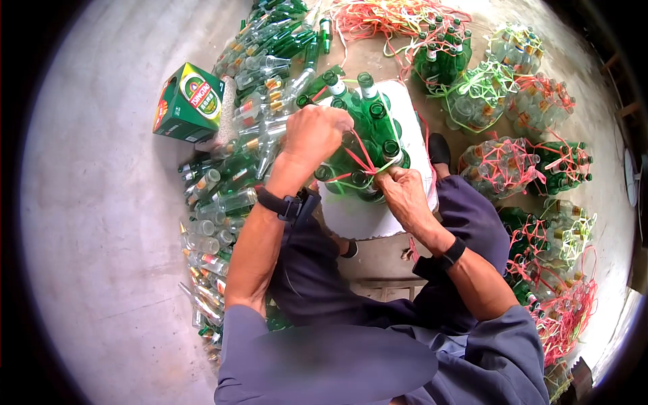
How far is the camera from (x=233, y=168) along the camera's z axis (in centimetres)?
80.9

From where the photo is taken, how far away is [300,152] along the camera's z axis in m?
0.273

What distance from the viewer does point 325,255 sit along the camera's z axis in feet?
1.621

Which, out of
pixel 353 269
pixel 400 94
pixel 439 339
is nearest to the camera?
pixel 439 339

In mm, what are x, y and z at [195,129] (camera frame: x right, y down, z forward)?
(-614, -314, 701)

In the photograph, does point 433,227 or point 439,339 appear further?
point 439,339

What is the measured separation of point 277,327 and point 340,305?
0.581 meters

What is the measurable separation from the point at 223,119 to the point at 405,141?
848mm

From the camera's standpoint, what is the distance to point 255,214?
0.277 meters

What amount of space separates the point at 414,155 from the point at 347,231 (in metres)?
0.282

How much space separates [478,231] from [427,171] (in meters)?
0.265

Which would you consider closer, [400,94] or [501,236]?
[501,236]

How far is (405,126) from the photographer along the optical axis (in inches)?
21.14

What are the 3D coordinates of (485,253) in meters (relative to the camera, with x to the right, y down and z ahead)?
(0.235, 0.081, 0.263)

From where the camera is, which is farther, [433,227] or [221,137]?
[221,137]

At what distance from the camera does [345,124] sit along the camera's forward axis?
33.5 cm

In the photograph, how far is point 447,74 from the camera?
0.558 metres

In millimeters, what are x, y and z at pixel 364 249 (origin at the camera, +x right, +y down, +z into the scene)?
(105, 185, 803)

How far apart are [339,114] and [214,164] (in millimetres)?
867

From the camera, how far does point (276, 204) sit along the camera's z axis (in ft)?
0.912

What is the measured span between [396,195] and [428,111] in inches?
24.02

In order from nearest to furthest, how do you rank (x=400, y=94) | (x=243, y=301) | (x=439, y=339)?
(x=243, y=301)
(x=439, y=339)
(x=400, y=94)

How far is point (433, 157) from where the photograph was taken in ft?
2.133
